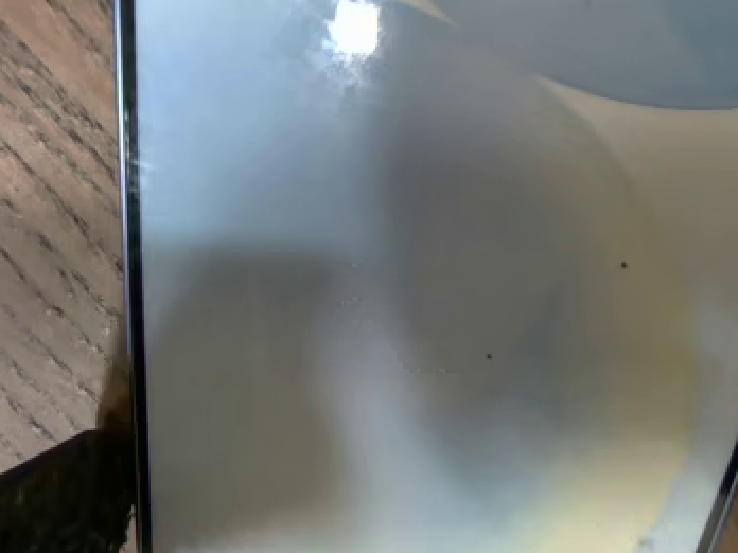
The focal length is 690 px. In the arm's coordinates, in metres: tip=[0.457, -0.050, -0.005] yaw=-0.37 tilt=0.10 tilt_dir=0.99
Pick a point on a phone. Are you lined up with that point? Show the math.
Phone: pixel (505, 64)
Where the gripper would land: (455, 469)
Offset right in the picture ≈ 0.005 m
Offset up in the picture ≈ 0.056 m
Picture right, in the arm's axes = (cos(yaw), sin(yaw)) = (cos(-0.37), sin(-0.37)) = (0.932, -0.362)
Picture up, in the arm's axes = (-sin(yaw), cos(yaw)) = (0.362, 0.932)
Move = offset right × picture right + offset up × picture up = 0.005 × (0.932, -0.362) + 0.056 × (0.362, 0.932) = (0.025, 0.050) m
New position = tip + move = (0.457, -0.050) + (0.025, 0.050) = (0.482, 0.000) m
Length of the move = √(0.025² + 0.050²) = 0.056 m
Lined up (within 0.02 m)? 0.056 ≥ 0.02, so no
